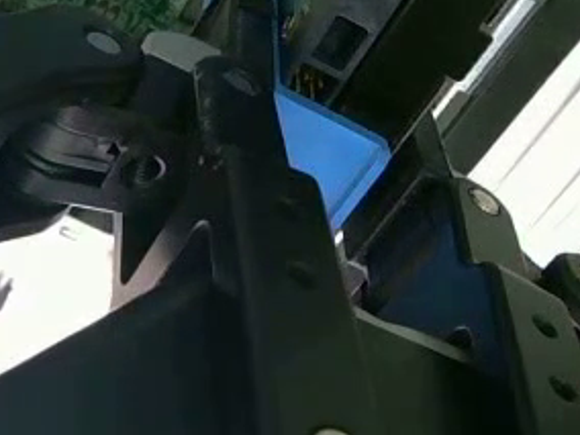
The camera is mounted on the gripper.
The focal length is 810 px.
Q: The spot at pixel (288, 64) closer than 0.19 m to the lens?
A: Yes
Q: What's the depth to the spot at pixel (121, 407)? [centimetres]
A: 7.0 cm
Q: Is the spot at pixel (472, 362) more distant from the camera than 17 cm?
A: No
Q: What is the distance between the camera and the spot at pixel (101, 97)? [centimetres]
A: 10.4 cm
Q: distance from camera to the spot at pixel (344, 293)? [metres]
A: 0.082 m
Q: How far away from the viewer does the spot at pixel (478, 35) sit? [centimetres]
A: 12.7 cm
